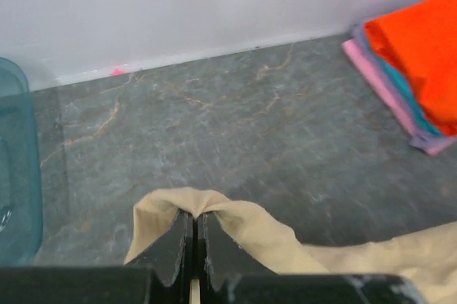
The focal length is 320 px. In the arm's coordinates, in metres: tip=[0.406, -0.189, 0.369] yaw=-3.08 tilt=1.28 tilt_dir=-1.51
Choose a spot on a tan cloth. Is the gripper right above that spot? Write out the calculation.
Tan cloth: at (423, 256)
Spot straight below the gripper: (199, 273)
Gap right in the picture ≈ 0.300 m
Gap up in the picture ≈ 0.015 m
Picture right, in the arm's axes = (cos(yaw), sin(yaw)) = (cos(-3.08), sin(-3.08)) = (-0.998, -0.062)
Picture up, in the arm's axes = (-sin(yaw), cos(yaw)) = (0.062, -0.998)
Move = gap right × picture right + gap up × picture up = 0.300 × (-0.998, -0.062) + 0.015 × (0.062, -0.998) = (-0.298, -0.034) m
Target = tip + move = (0.406, -0.189) + (-0.298, -0.034) = (0.108, -0.223) m
Length of the move = √((-0.298)² + (-0.034)²) = 0.300 m
Lined up (within 0.02 m)? 0.300 ≥ 0.02, so no
